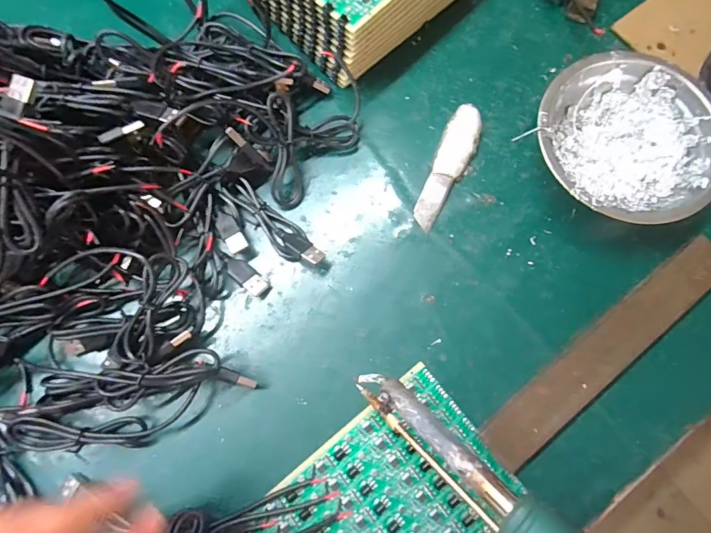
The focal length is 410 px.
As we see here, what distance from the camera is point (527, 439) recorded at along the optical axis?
24.2cm

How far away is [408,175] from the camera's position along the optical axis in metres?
0.306

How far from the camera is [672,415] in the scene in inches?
9.79

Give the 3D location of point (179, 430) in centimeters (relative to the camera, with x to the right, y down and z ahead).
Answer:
(-11.4, 10.7, 27.8)

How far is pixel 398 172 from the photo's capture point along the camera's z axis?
30.8 centimetres

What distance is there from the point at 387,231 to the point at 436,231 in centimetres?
3.6

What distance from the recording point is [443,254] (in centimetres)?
28.9

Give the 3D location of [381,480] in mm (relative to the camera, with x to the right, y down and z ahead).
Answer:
(17, 136, 259)

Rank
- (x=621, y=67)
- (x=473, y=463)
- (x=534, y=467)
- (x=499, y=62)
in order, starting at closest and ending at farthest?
(x=473, y=463)
(x=534, y=467)
(x=621, y=67)
(x=499, y=62)

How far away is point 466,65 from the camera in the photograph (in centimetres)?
32.4

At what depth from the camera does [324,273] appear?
296mm

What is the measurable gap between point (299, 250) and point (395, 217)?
74mm

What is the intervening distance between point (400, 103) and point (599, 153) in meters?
0.157

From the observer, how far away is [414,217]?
0.297 meters

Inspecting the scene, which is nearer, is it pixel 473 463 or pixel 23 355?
pixel 473 463

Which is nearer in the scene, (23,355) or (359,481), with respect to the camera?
(359,481)

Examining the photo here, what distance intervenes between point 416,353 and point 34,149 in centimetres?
25.5

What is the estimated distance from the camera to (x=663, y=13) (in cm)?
31.3

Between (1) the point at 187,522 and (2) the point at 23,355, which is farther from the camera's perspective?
(2) the point at 23,355

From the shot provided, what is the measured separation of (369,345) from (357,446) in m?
0.065

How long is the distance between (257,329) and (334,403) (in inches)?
2.89

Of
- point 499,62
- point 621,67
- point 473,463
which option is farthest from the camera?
point 499,62

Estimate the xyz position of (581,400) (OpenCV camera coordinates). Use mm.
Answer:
(144, 85, 244)
